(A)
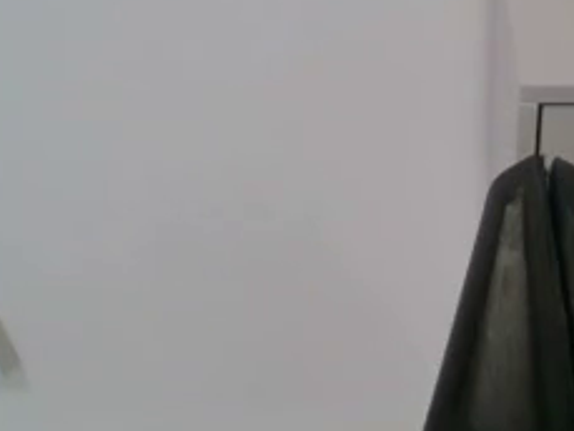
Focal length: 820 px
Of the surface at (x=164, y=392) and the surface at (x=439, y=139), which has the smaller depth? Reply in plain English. The surface at (x=439, y=139) is in front.
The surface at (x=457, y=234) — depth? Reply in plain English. Roughly 83.9 centimetres.
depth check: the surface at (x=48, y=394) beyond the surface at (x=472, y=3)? yes
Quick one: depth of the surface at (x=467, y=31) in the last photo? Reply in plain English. Close to 71.1 centimetres.
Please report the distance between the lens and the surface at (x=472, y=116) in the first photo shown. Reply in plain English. About 76.3 centimetres from the camera.
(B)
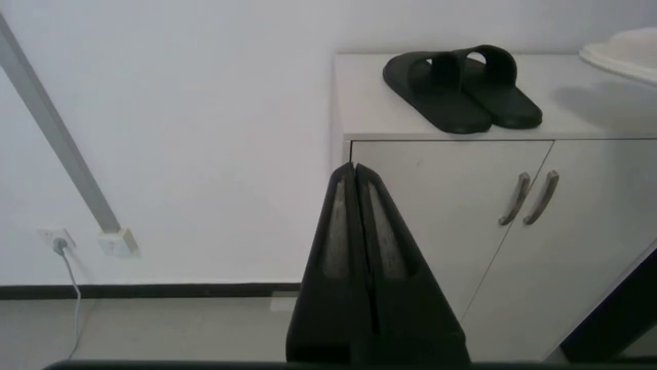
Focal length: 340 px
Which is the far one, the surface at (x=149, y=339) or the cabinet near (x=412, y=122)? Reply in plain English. The surface at (x=149, y=339) is further.
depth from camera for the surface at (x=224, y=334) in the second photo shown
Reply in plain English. Around 104.7 centimetres.
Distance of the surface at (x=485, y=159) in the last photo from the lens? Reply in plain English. The camera is 44.6 centimetres from the surface at (x=485, y=159) in the last photo.
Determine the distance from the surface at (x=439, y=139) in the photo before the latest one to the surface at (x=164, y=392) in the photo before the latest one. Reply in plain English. Close to 51.3 centimetres.
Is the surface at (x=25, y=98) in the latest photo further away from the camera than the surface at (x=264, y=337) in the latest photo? no
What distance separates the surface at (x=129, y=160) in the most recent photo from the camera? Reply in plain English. Depth: 79.0 centimetres.
